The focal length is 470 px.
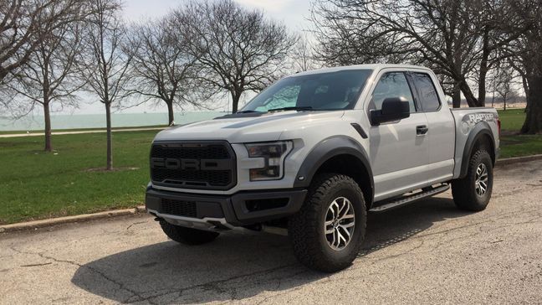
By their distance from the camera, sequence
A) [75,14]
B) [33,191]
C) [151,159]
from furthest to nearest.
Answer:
[75,14]
[33,191]
[151,159]

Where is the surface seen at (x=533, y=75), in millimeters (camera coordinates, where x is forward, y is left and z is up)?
(16422, -9250, 2700)

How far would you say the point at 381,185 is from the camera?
495cm

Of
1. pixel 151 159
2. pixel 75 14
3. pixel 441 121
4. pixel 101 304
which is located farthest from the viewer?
pixel 75 14

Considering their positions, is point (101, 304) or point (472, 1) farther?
point (472, 1)

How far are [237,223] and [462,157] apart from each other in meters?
3.70

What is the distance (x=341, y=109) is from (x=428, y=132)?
1433 mm

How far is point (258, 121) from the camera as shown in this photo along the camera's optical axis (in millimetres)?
4328

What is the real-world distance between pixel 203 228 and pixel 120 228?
2.80 metres

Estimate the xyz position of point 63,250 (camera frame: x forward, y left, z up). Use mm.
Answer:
(5559, 2482, -1164)

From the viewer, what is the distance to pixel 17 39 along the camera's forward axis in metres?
14.0

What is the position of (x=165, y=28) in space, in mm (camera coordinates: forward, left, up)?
(35094, 7977, 9364)

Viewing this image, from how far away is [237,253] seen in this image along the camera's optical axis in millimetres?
5168

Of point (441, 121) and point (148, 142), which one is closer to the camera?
point (441, 121)

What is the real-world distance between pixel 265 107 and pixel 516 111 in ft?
251

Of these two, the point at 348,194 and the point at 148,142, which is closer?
the point at 348,194

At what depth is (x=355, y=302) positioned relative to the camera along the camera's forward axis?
3625 millimetres

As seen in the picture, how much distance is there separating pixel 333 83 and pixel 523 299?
289 cm

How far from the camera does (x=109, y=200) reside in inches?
312

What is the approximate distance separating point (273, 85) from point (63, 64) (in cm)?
1253

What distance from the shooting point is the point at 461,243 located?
508 cm

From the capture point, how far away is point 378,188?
492 cm

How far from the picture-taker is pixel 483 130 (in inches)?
260
